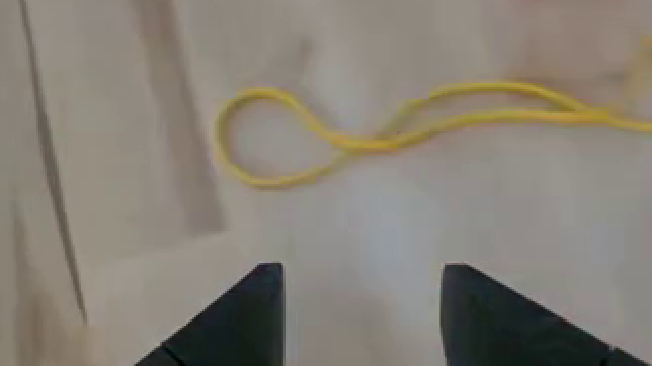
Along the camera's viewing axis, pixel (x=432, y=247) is 18.2 cm out.
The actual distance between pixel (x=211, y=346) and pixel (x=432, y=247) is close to 11.6 cm.
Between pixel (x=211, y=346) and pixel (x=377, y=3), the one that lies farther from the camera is pixel (x=377, y=3).
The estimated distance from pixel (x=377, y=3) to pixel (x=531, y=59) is 4.8 cm.
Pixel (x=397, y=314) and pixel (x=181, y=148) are 7.7 cm apart.
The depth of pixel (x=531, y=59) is 19.3 cm.
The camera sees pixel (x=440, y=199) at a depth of 18.5 cm.
